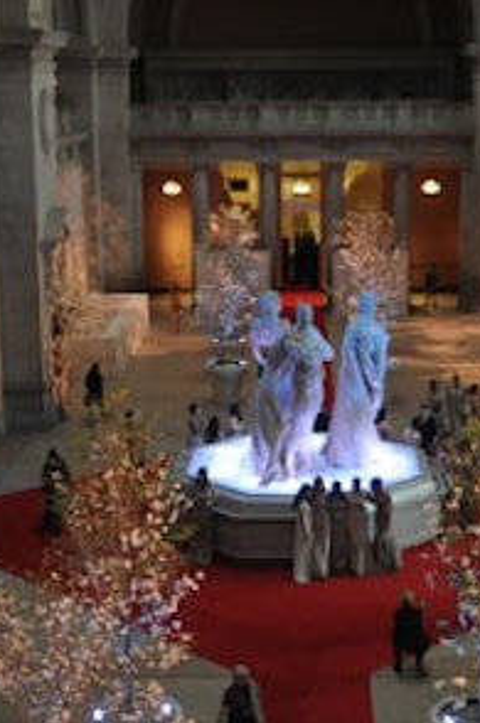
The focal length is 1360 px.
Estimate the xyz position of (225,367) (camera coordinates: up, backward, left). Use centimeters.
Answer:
(-14, -3044, 33)

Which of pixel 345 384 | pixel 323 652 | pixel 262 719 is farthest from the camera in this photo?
pixel 345 384

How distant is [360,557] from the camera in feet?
63.6

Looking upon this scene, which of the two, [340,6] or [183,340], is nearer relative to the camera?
[183,340]

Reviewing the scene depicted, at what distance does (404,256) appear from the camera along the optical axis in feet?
133

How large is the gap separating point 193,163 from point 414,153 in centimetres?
706

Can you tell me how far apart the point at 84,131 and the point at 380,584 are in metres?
24.1

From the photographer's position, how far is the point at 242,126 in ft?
140

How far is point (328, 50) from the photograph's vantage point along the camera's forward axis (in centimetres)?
4937

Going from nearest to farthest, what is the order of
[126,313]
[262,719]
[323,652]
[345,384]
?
[262,719] → [323,652] → [345,384] → [126,313]

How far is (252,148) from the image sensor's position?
4309cm

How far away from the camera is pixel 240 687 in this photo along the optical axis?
13.4 meters

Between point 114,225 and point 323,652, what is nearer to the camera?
point 323,652

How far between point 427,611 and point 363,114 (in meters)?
27.0

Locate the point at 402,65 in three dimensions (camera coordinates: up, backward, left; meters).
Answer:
(10.73, -48.98, -5.88)

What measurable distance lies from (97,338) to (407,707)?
20048 mm

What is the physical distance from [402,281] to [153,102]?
12555mm

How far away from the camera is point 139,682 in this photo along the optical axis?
15.2 m

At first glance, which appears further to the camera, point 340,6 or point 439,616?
point 340,6

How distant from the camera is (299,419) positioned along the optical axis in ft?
68.6

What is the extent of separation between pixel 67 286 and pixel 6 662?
71.1ft

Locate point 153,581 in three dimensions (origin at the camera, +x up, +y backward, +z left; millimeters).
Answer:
(-2138, -13187, 835)

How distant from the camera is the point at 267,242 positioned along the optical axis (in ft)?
144
